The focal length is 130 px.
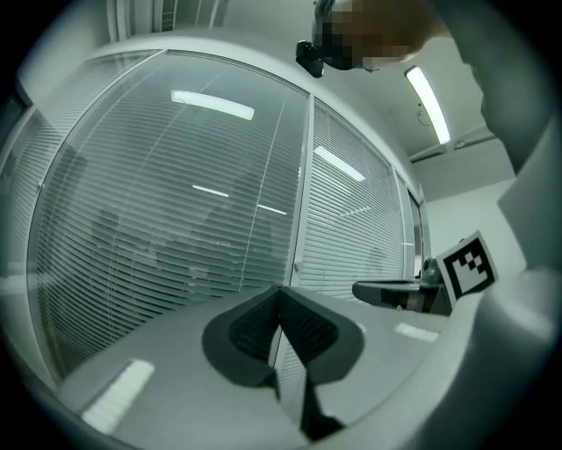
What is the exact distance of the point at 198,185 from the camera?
0.363m

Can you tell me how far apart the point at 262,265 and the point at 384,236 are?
89.3 centimetres

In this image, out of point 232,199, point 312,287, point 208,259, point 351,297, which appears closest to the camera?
point 208,259

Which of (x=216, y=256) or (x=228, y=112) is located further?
(x=228, y=112)

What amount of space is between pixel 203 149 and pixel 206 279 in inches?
16.57

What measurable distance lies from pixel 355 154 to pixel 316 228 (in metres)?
0.751

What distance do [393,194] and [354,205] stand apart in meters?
0.802

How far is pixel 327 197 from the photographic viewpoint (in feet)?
2.012

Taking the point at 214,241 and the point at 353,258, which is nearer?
the point at 214,241

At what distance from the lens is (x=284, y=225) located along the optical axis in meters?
0.475

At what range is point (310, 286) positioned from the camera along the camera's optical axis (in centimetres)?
48.0

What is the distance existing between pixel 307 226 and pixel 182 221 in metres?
0.438

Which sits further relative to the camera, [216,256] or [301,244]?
[301,244]

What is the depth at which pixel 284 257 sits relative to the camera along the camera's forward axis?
451 millimetres

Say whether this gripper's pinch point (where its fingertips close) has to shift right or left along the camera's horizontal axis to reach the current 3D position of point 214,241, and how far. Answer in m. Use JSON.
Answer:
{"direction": "left", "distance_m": 0.200}

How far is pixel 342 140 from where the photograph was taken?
822 millimetres

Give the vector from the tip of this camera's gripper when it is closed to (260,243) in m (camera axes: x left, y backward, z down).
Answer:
(0.074, -0.313, 0.012)

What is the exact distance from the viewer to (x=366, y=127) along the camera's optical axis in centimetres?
119.0

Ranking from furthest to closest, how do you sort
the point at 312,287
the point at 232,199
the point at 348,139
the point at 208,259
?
the point at 348,139, the point at 312,287, the point at 232,199, the point at 208,259

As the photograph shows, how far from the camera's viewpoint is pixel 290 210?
1.630ft

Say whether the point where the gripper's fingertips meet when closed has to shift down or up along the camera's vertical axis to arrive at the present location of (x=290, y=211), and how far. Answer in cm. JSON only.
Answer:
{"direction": "up", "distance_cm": 10.1}

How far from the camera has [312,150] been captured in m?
0.580

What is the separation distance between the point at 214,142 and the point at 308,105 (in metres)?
0.731

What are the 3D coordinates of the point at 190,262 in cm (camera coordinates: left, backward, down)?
(25.0, -32.1, 10.7)

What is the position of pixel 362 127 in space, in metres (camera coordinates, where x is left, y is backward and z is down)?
(-0.881, -1.112, -1.039)

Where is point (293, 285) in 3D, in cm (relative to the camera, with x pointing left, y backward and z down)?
(-4.4, -41.6, 20.4)

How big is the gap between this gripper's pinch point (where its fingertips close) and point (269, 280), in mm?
333
